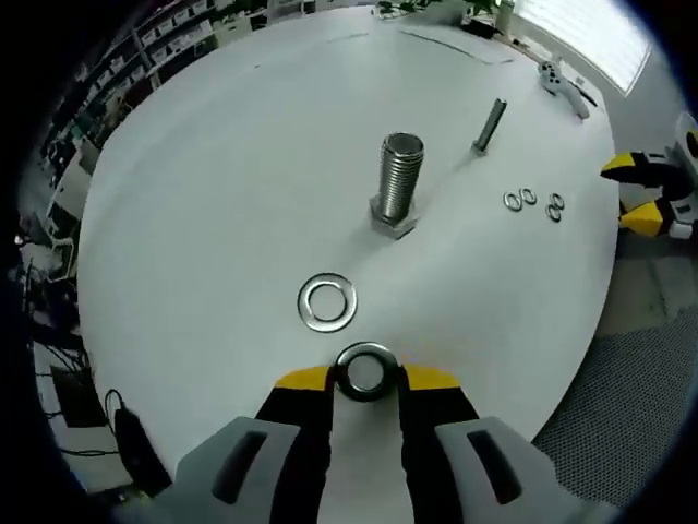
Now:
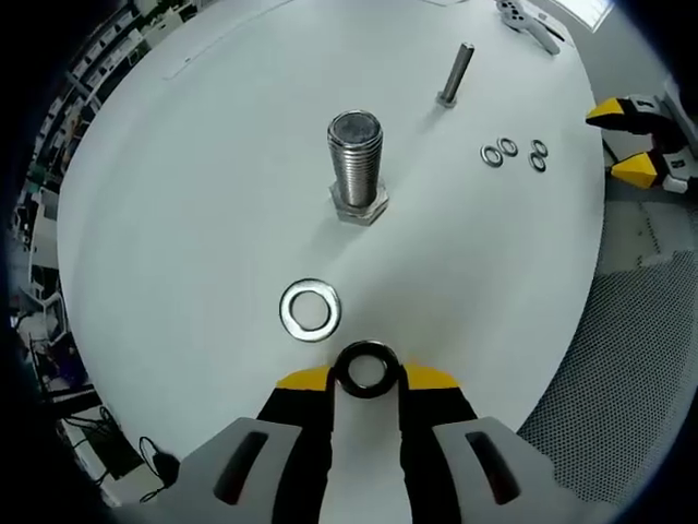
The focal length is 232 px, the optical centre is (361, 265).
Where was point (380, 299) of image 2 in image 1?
[394, 305]
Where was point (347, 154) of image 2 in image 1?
[395, 162]
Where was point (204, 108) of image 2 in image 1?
[267, 111]
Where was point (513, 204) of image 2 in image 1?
[526, 245]
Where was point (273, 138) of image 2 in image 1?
[326, 151]
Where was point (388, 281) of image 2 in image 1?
[405, 290]
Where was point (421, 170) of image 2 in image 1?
[449, 203]
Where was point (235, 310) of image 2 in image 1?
[255, 288]
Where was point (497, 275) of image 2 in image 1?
[505, 305]
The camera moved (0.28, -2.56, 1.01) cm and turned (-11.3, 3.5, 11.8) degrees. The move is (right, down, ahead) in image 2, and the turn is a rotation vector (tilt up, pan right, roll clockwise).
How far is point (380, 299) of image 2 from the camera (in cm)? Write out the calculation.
Same point in image 1: (394, 305)
Lens distortion: small
Without the rotation = (394, 305) rotated by (11.3, -3.5, -11.8) degrees = (382, 253)
Shift in y = 253 - 299 = -46 px
Pixels from centre = 253 - 265 = -12 px
Depth = (focal length * move down - pixels from centre * move ahead) / shift = (232 * (-2.56) - (-12) * 1.01) / (-46) = (-593.92 - (-12.12)) / (-46) = -581.8 / (-46) = 12.6 cm
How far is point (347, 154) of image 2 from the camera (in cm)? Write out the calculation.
Same point in image 1: (395, 162)
Lens distortion: too large to triangulate
Depth by eye ~ 7.1 cm
